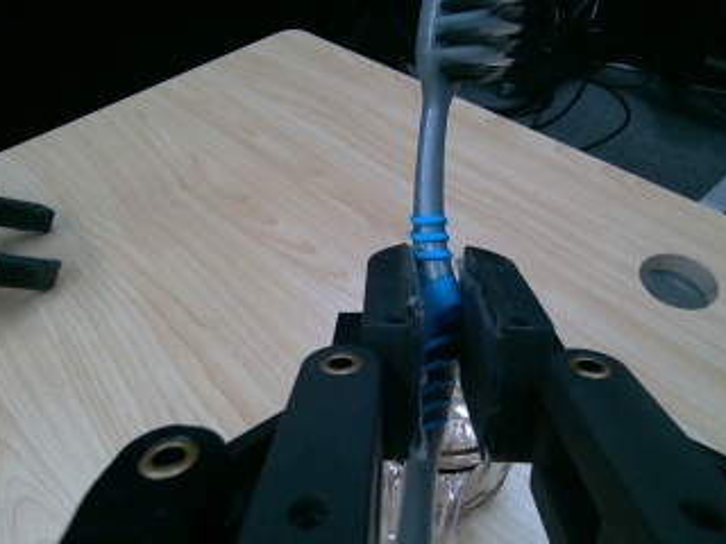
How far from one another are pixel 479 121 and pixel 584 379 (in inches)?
17.33

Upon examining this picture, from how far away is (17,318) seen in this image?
14.31 inches

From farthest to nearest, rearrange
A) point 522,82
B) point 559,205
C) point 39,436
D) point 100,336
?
point 522,82
point 559,205
point 100,336
point 39,436

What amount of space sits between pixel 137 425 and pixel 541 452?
10.97 inches

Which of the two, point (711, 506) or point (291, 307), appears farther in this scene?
point (291, 307)

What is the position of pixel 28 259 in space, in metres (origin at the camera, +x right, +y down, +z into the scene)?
(-0.233, -0.009, 0.360)

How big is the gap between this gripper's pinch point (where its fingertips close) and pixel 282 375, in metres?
0.21

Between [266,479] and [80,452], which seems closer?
[266,479]

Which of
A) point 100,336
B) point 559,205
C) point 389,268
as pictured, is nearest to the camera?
point 389,268

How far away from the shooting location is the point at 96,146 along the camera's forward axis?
1.662 feet

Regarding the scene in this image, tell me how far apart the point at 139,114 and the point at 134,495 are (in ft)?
1.84

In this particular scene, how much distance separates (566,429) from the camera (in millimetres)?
65

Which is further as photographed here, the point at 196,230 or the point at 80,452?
the point at 196,230

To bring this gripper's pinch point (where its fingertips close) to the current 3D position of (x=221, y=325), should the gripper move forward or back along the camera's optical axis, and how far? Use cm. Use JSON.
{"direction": "forward", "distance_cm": 22.7}

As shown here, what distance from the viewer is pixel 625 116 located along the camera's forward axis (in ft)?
5.10

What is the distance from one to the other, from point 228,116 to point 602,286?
397 millimetres

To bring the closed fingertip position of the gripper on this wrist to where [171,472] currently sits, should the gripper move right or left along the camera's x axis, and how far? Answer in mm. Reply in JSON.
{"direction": "left", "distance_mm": 39}

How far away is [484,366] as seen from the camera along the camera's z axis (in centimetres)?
8.1

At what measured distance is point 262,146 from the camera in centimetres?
47.5

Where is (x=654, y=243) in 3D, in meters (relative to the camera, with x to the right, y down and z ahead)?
(0.212, -0.021, 0.343)

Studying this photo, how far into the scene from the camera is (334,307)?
1.108 feet

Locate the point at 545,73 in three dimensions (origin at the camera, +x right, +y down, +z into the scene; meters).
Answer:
(0.605, -0.657, 1.588)

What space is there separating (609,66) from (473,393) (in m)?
2.04

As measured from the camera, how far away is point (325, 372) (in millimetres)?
71

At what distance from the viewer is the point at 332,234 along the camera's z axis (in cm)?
38.5

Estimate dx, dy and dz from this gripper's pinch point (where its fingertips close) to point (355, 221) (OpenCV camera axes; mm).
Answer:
(-22, -47, 282)

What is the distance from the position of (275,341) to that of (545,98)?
161.2 centimetres
